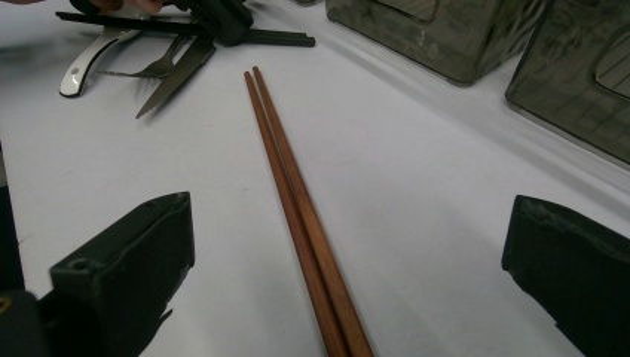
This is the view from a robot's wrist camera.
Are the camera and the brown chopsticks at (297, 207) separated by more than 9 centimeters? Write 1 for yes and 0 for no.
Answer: 1
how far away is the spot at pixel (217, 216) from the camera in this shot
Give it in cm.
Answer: 16.5 centimeters
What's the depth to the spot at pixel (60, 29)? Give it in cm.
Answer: 32.4 centimeters
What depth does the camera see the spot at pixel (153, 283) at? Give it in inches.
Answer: 2.6 inches
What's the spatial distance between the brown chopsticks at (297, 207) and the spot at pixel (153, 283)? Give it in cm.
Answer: 9.9 centimeters
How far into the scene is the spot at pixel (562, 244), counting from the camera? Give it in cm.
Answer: 7.0 centimeters
